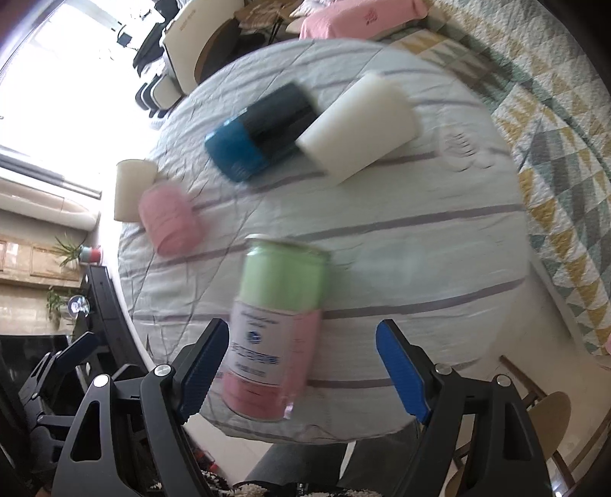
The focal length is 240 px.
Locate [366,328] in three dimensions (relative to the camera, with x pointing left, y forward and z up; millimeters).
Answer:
(-53, 179, -53)

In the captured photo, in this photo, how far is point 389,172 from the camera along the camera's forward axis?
0.19 m

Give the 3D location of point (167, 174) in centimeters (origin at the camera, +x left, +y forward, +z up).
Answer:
(19.7, 29.1, 12.9)

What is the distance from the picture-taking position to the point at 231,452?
3.117 ft

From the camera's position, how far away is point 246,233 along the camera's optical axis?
9.01 inches

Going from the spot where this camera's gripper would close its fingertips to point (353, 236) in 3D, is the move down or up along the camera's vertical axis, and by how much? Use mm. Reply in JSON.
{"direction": "up", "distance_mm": 58}

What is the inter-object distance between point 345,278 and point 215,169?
20.0 cm

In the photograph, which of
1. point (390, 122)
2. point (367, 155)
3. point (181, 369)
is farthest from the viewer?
point (367, 155)

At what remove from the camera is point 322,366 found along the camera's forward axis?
187mm

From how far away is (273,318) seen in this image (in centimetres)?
14.4

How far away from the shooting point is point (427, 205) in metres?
0.17

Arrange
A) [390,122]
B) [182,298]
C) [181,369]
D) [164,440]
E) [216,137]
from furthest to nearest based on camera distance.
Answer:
[182,298], [216,137], [390,122], [181,369], [164,440]

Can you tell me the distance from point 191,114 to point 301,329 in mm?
366

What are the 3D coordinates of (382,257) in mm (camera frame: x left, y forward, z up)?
(-66, 182, 3)

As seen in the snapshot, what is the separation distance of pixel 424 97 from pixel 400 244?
0.561 ft

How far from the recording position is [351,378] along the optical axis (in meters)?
0.18

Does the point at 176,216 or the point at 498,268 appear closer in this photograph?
the point at 498,268

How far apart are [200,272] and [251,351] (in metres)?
0.14

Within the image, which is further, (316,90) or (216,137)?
(316,90)

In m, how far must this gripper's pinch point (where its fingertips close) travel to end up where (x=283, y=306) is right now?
0.02

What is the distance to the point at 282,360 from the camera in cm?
14.4

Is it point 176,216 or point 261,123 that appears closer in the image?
point 261,123

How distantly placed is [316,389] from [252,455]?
118.6 centimetres

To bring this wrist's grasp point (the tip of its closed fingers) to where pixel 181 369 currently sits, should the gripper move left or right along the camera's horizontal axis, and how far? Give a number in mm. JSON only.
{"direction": "left", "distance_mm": 47}

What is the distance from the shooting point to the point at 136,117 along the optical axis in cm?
175.7

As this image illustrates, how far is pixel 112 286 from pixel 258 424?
1917 millimetres

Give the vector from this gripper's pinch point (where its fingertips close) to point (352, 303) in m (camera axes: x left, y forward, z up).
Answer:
(-0.040, 0.057, 0.003)
